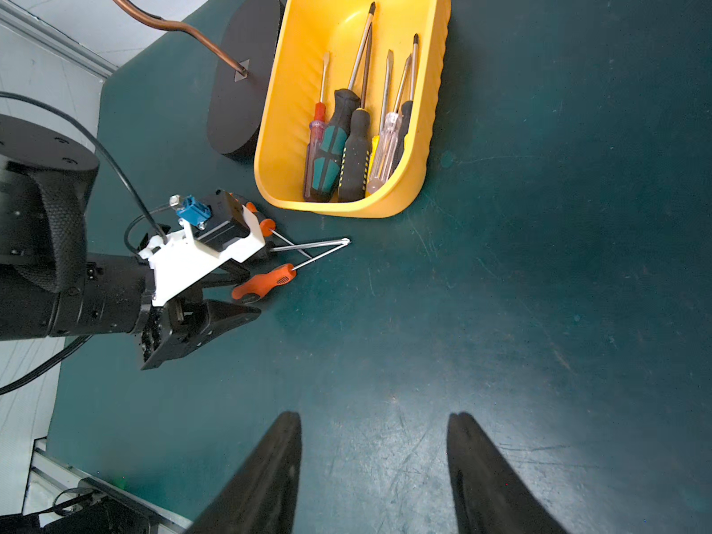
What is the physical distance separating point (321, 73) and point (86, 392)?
1.930ft

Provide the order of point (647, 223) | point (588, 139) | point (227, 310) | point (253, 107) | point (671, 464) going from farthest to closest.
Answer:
point (253, 107) > point (227, 310) > point (588, 139) > point (647, 223) > point (671, 464)

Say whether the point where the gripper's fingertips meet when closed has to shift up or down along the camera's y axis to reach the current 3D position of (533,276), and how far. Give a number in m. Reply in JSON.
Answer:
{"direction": "up", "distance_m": 0.043}

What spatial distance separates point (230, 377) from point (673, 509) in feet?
1.236

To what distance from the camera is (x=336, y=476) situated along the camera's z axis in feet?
0.896

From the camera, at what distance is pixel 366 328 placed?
0.283 meters

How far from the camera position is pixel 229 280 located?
31.4 cm

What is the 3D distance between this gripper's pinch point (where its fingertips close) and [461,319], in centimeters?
17.1

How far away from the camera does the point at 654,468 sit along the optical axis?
0.587ft

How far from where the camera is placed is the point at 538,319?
219 mm

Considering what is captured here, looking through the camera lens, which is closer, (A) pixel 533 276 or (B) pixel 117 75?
(A) pixel 533 276

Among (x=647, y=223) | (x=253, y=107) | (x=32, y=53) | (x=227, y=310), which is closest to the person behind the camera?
(x=647, y=223)

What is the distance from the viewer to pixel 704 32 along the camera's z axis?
199 millimetres

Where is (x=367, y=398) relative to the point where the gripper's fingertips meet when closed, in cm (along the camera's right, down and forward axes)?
(0.9, 6.1, 17.5)

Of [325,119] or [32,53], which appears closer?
[325,119]

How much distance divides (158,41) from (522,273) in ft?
2.532

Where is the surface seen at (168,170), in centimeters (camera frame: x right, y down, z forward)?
(-30.8, -14.9, 49.6)

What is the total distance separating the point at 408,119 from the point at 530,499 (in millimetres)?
276

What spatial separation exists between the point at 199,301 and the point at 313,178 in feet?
0.511

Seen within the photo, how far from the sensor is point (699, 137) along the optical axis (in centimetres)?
19.2

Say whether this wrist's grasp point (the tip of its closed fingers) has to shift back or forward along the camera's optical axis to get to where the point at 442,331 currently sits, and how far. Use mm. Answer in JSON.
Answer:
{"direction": "forward", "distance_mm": 154}

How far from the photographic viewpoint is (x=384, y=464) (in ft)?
0.834

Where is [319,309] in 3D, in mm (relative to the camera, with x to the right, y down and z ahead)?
(-37, 41, 311)

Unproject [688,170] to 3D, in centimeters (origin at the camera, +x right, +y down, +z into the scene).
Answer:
(22.0, -6.0, 19.3)

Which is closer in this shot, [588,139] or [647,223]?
[647,223]

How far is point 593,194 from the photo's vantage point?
21.5 cm

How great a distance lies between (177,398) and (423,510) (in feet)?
1.061
